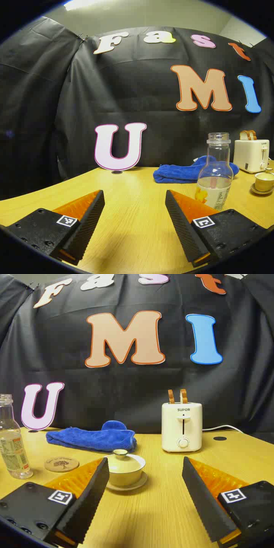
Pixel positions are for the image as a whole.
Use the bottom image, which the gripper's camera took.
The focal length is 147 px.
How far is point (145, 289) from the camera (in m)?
0.673
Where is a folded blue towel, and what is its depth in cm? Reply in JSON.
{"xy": [92, 438], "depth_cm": 49.9}
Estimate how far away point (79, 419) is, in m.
0.742
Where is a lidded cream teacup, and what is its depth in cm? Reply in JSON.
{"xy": [125, 469], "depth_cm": 22.7}
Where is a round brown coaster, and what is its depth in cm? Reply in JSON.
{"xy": [62, 463], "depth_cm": 31.3}
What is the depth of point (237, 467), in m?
0.283
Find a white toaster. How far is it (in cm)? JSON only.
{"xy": [182, 426], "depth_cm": 43.4}
